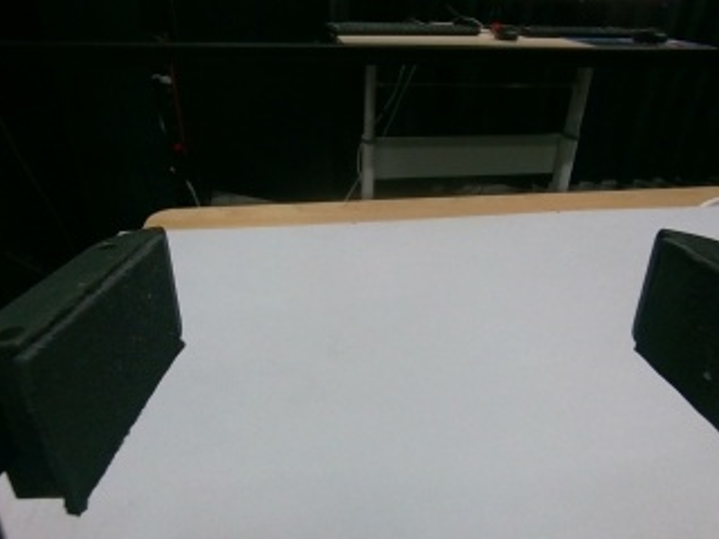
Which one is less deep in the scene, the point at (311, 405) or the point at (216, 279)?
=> The point at (311, 405).
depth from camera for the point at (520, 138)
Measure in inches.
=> 74.0 inches.
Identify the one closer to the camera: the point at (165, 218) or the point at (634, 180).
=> The point at (165, 218).
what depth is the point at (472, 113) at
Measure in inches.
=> 80.1 inches.
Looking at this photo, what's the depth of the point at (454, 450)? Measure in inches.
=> 9.0 inches.
